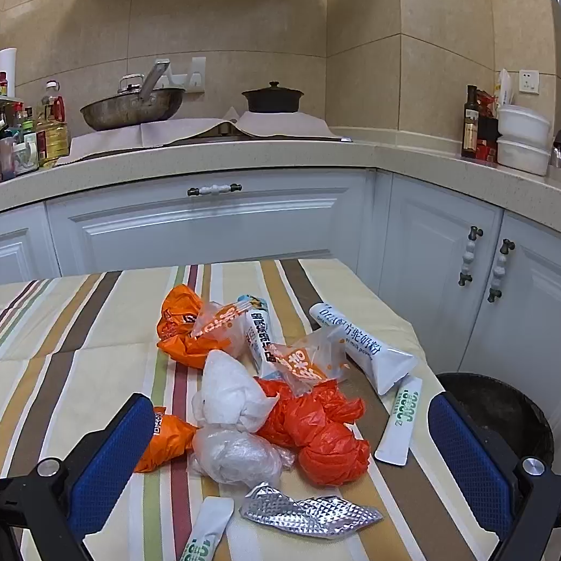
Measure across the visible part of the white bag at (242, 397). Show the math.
Actual span ~ 4.7 cm
Endpoints: (201, 384), (273, 407)
Span in pixels = sqrt((273 - 201)**2 + (407 - 384)**2) = 76 px
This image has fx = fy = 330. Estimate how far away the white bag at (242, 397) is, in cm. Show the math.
Depth = focal length * actual span / span in pixels = 330 * 4.7 / 76 = 20.4 cm
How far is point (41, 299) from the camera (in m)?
0.405
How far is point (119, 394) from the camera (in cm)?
25.8
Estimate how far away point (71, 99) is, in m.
0.838
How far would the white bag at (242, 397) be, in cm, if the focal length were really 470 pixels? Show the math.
Depth = focal length * actual span / span in pixels = 470 * 4.7 / 76 = 29.1 cm
